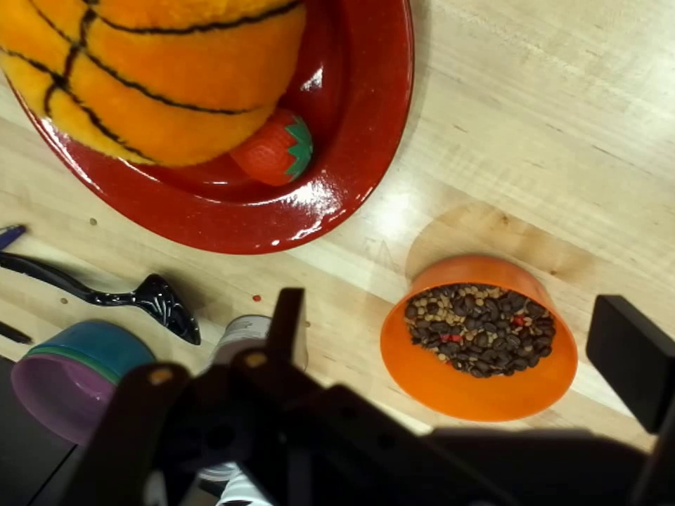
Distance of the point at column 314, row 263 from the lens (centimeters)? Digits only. 36.6
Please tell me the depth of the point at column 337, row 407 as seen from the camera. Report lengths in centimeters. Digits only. 9.1
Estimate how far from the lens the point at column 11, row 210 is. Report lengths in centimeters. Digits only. 42.0
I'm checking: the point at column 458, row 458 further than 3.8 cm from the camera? yep
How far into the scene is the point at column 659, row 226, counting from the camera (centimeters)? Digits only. 28.6
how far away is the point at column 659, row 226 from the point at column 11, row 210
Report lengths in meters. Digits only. 0.462
